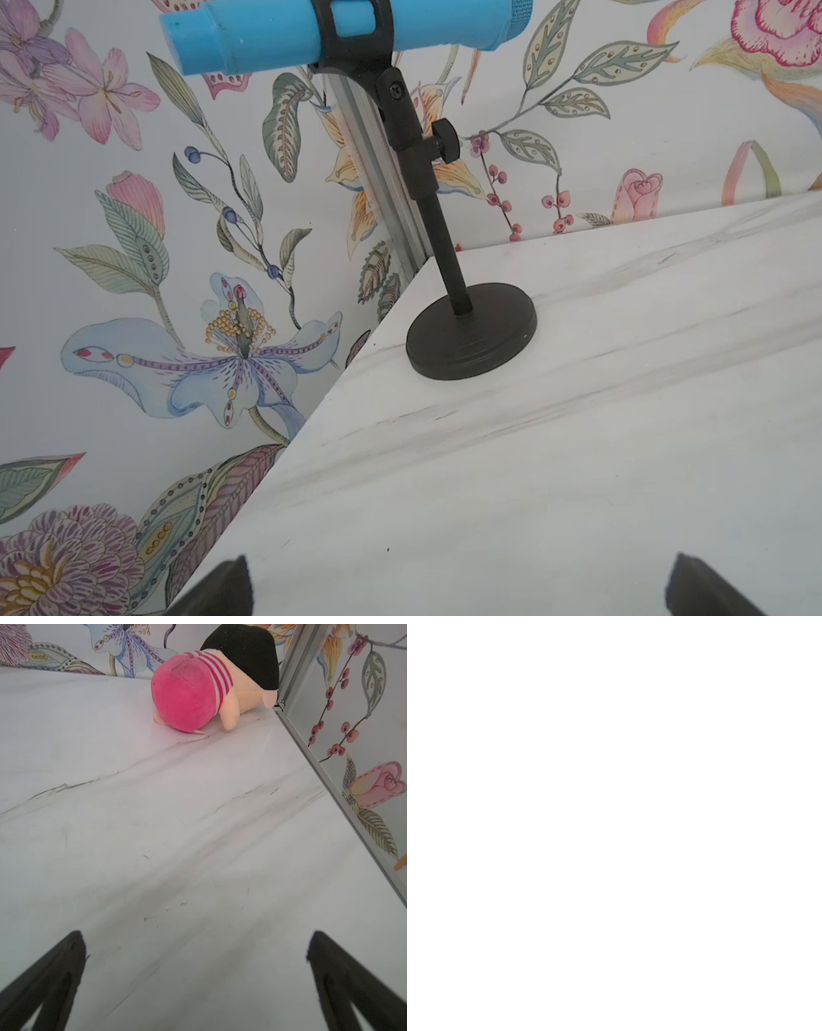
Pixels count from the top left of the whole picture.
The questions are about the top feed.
What is the full left/right, up/down, forward/back move of the jaws toward the blue microphone at <342, 15>? Answer in inches. A rough figure will do. Answer in JSON. Use signs: + is left and down and forward.

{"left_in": 2, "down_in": -5, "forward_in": 9}

